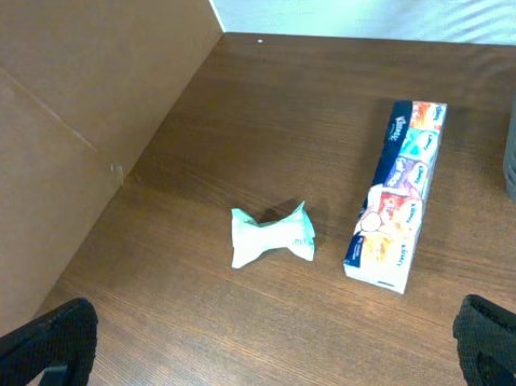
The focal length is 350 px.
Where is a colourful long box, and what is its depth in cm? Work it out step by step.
Pixel: (378, 260)
Opposite edges: (373, 185), (427, 199)
Size in the image = sqrt((427 - 373)**2 + (199 - 185)**2) = 56 px
Real size ~ 6.8 cm
Depth = focal length * real size / size in the image = 350 * 6.8 / 56 = 42.5 cm
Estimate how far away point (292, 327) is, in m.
0.448
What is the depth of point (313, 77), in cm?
66.9
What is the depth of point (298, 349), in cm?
43.2
